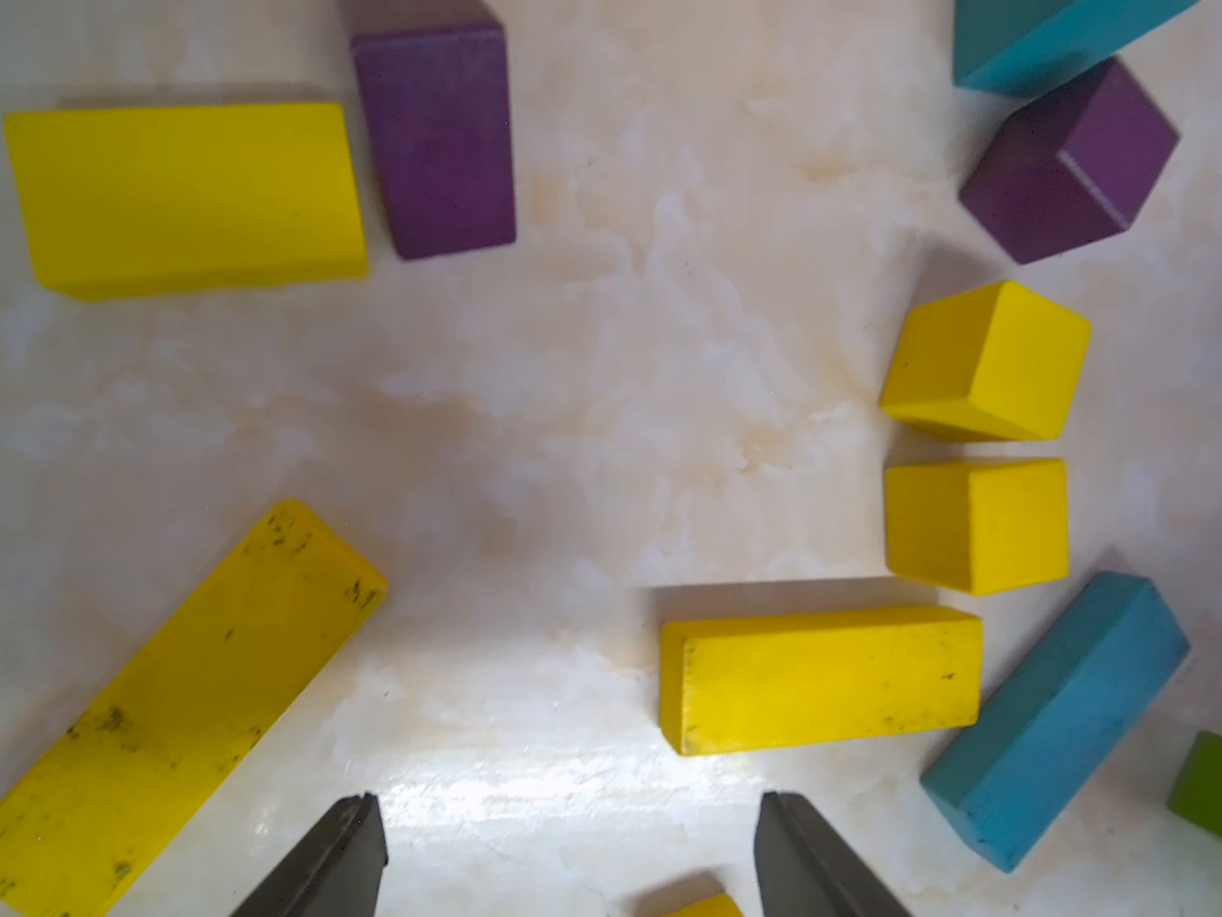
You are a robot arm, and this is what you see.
If the short yellow block @ 850,674 were shoved straight toward the yellow building block @ 71,838, which way would it slide in the camera's view, right or left?
left
To centre the yellow building block @ 71,838 in the shot, which way should the camera pan, right or left?
left
Panning which way, left or right, would be sensible if you want the short yellow block @ 850,674 centred in the shot?
right
